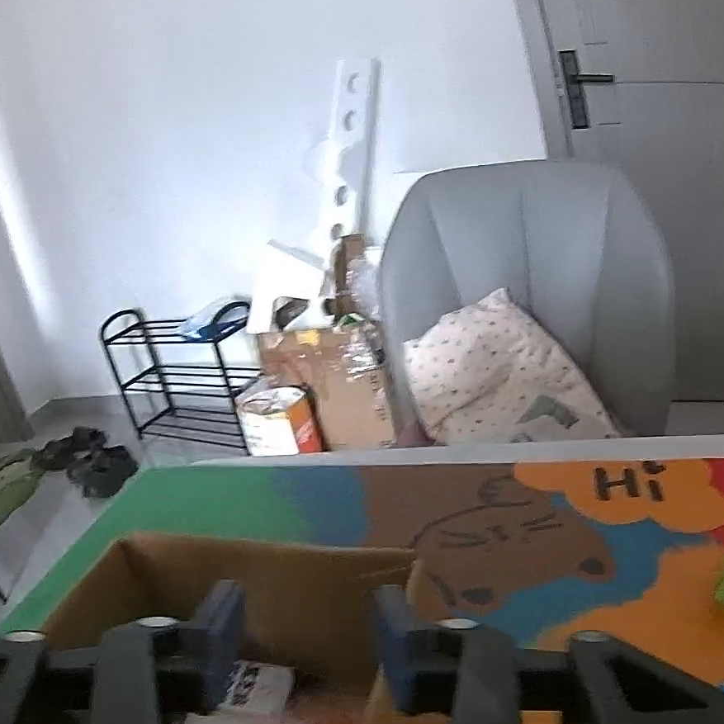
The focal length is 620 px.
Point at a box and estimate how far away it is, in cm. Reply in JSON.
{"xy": [279, 423], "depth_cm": 180.7}
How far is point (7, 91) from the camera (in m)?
2.078
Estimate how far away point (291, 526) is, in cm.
46.5
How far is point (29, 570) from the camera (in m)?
1.823
